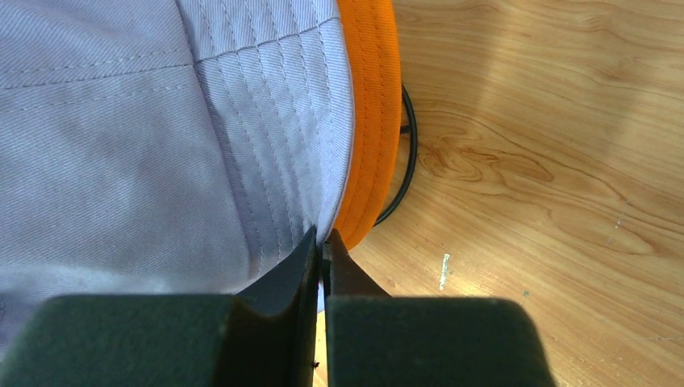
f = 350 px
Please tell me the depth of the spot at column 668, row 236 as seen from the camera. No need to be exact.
153 mm
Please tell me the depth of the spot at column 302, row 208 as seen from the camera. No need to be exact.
128 mm
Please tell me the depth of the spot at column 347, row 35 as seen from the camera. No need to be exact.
120 mm
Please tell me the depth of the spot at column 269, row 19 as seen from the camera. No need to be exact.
106 mm
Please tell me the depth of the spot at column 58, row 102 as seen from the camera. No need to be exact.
91 mm
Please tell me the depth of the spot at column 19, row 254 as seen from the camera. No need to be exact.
93 mm
